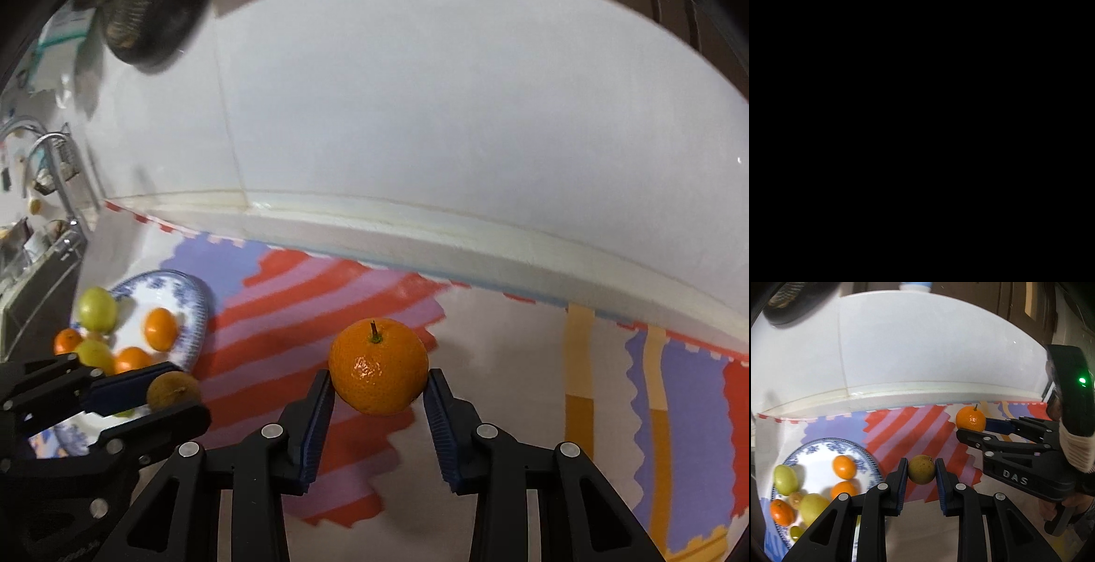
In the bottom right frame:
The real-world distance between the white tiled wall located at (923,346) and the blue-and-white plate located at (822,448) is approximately twenty-six centimetres.
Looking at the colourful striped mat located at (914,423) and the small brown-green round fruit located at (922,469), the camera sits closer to the small brown-green round fruit.
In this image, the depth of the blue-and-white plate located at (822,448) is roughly eighteen centimetres.
